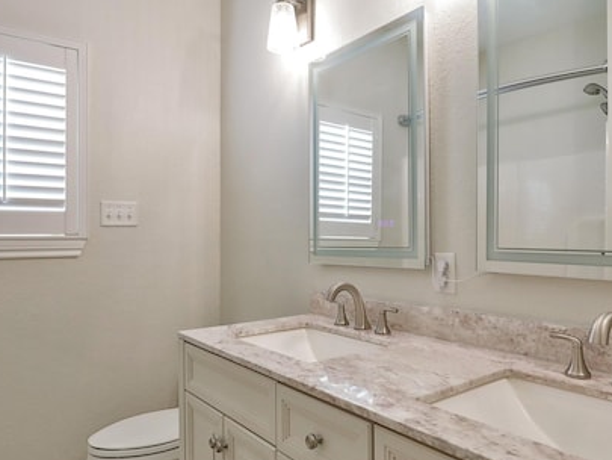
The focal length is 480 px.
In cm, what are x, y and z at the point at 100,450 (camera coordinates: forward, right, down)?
(182, -74, 80)

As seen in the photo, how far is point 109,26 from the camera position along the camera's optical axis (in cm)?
228

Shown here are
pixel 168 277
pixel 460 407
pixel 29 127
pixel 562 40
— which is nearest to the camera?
pixel 460 407

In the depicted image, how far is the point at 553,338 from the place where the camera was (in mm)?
1039

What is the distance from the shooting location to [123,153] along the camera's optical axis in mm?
2314

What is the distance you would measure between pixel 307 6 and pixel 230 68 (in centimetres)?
70

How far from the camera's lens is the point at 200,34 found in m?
2.53

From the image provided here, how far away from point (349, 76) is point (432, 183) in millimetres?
571

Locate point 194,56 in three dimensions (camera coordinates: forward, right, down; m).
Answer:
(2.51, -0.57, -0.89)

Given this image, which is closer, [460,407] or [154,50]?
[460,407]

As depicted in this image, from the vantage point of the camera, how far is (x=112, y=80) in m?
2.29

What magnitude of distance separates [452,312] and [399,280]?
248 millimetres

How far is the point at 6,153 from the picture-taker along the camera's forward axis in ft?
6.64

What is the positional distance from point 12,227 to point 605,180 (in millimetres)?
2117

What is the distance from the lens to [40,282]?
2127 millimetres

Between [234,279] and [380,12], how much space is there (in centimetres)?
143

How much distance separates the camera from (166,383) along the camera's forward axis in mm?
2421

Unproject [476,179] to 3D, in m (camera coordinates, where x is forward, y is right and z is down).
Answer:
(1.26, 0.46, -0.14)

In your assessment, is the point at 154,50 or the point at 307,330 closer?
the point at 307,330

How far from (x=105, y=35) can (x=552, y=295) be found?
7.12 feet

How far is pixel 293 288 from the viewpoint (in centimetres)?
202

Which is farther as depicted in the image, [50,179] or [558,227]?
[50,179]

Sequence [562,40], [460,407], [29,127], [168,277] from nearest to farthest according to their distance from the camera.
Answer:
[460,407], [562,40], [29,127], [168,277]
